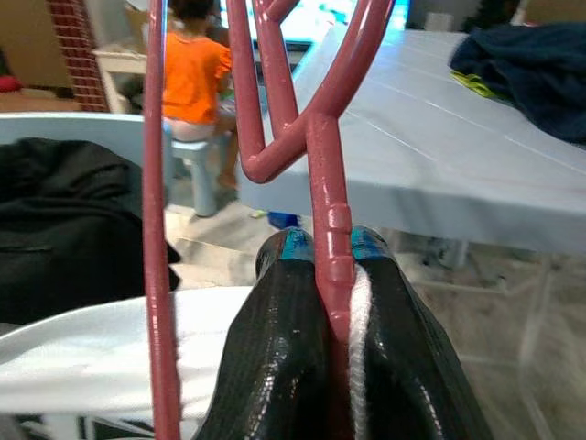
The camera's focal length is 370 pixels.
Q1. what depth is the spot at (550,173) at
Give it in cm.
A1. about 33.0 centimetres

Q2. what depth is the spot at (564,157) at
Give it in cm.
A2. about 35.9 centimetres

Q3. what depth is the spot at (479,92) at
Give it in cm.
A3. about 50.4 centimetres

